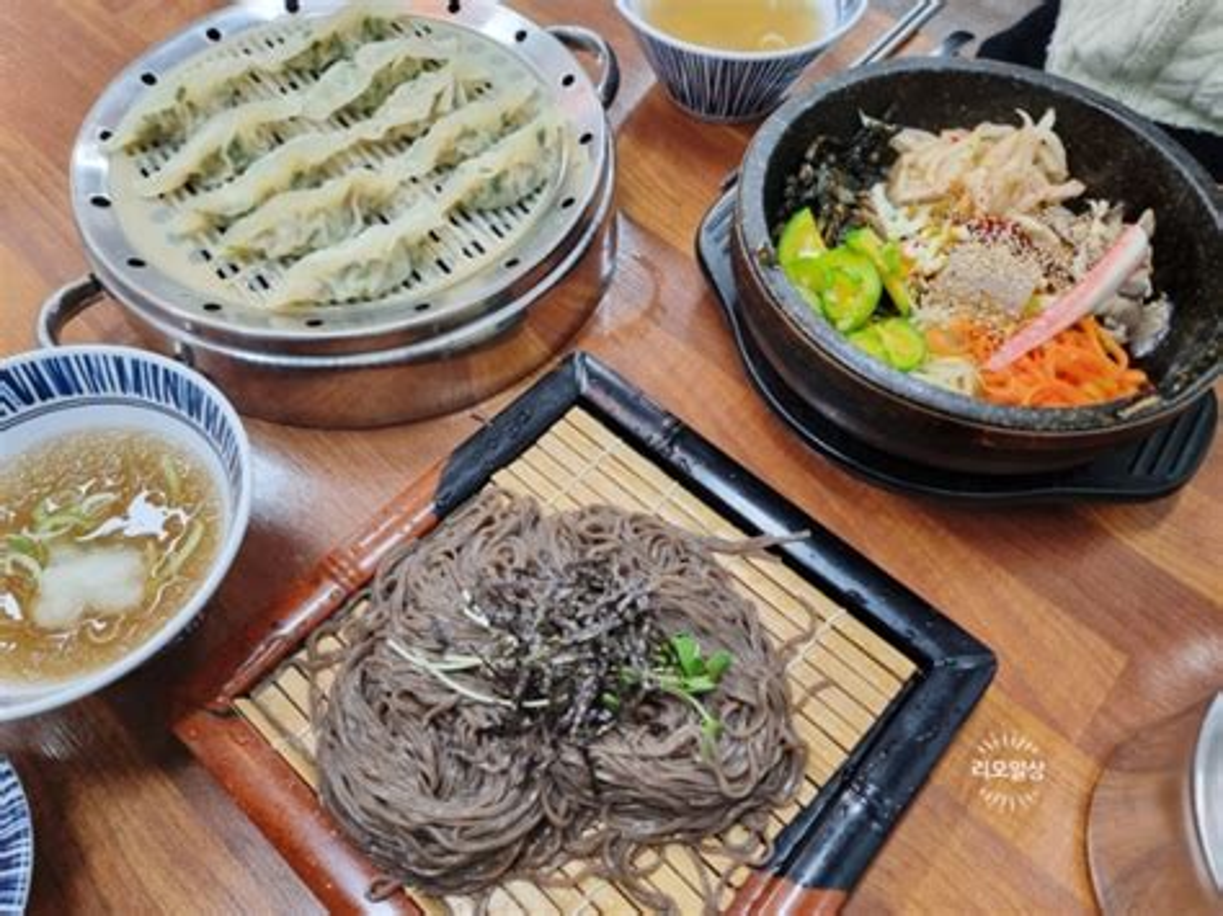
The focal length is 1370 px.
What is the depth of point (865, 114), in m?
0.613
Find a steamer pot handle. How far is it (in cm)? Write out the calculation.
Pixel: (599, 58)
Endpoints: (568, 27), (617, 94)
Size in the image = sqrt((617 - 568)^2 + (94 - 27)^2) = 83 px
Physical size: about 4.0 cm
Distance from the camera = focal length * physical size / size in the image = 1370 * 4.0 / 83 = 66.0 cm
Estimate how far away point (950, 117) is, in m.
0.627
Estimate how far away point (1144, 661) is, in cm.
53.7
